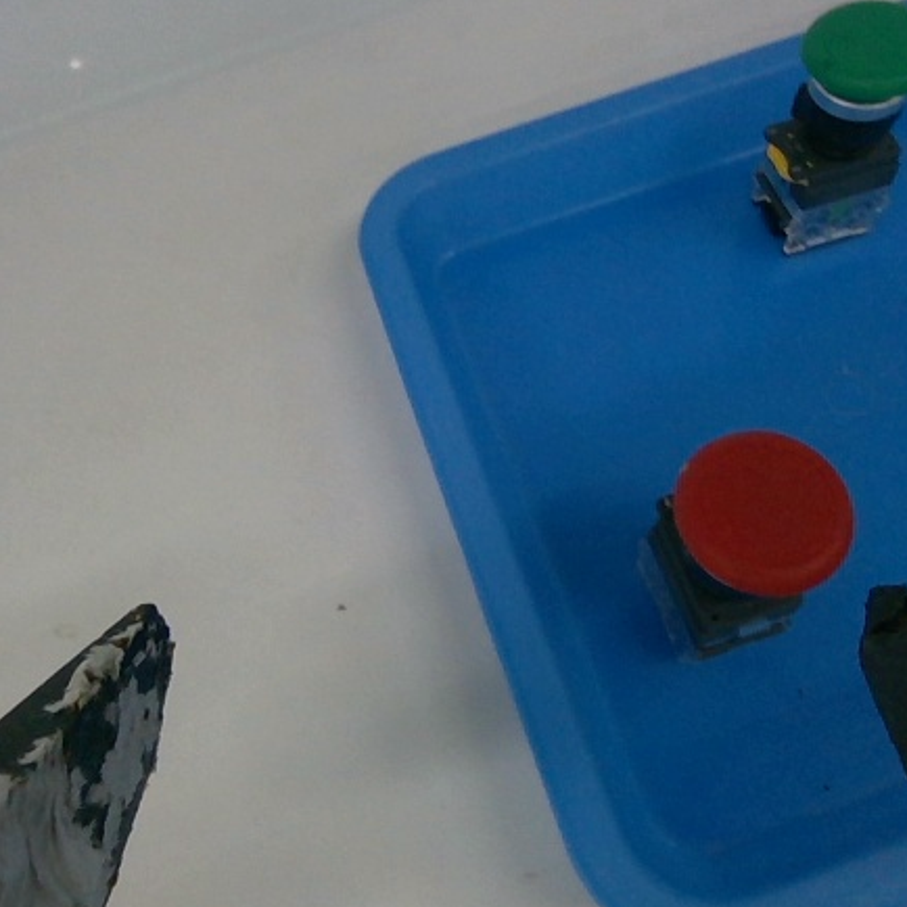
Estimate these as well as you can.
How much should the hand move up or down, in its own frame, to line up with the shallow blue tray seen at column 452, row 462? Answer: 6.3 centimetres down.
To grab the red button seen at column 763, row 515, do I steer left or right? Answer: Right.
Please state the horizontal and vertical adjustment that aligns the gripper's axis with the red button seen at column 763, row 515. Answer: 6.1 centimetres right / 3.7 centimetres down.
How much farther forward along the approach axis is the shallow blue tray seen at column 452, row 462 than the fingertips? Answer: Approximately 13.9 centimetres.
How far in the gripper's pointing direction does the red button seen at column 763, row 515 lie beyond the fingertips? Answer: 7.6 centimetres forward.
